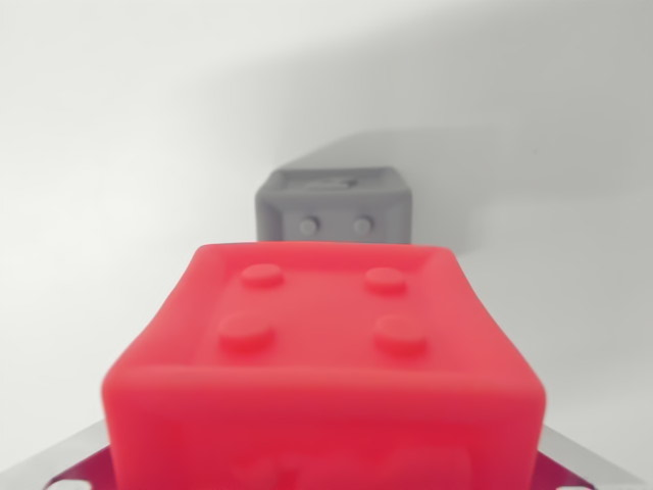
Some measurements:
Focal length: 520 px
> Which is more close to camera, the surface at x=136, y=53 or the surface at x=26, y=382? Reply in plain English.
In the comparison between the surface at x=136, y=53 and the surface at x=26, y=382, the closer to the camera is the surface at x=136, y=53.
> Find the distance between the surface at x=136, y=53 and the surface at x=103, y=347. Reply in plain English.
The Euclidean distance from the surface at x=136, y=53 to the surface at x=103, y=347 measures 13.9 cm.
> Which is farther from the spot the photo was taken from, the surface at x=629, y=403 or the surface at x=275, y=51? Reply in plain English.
Of the pair the surface at x=629, y=403 and the surface at x=275, y=51, the one farther out is the surface at x=629, y=403.
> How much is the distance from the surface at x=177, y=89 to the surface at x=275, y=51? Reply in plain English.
The segment joining the surface at x=177, y=89 and the surface at x=275, y=51 has a length of 4.5 cm.
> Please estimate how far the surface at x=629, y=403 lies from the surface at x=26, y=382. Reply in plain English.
The Euclidean distance from the surface at x=629, y=403 to the surface at x=26, y=382 measures 30.3 cm.
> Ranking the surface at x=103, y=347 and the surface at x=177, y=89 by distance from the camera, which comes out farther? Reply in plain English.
In terms of distance to the camera, between the surface at x=103, y=347 and the surface at x=177, y=89 the larger belongs to the surface at x=103, y=347.
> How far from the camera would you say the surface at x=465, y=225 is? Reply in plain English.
Looking through the camera, the surface at x=465, y=225 is about 23.7 cm away.
